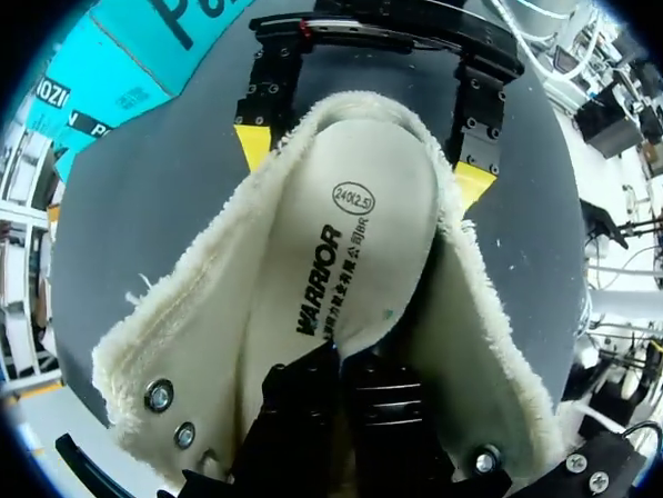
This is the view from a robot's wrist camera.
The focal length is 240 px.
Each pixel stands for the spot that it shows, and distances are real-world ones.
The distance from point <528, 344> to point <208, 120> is 28.0 cm.
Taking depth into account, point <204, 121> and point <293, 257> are 14.2 cm apart.
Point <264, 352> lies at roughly 9.7 cm from the camera.
